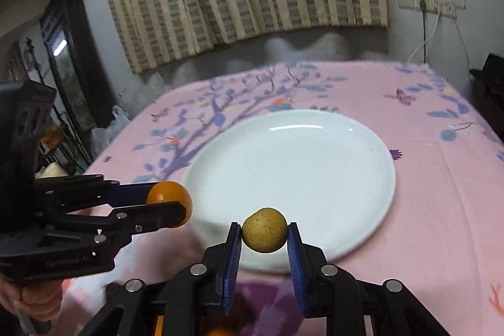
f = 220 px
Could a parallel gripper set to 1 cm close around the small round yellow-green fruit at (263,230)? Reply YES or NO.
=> NO
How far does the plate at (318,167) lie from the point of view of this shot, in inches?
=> Roughly 10.7 in
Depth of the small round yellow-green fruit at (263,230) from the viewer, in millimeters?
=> Roughly 111 mm
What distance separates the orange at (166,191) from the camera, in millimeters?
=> Roughly 151 mm
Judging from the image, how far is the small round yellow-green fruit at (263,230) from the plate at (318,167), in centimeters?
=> Roughly 17.9 cm
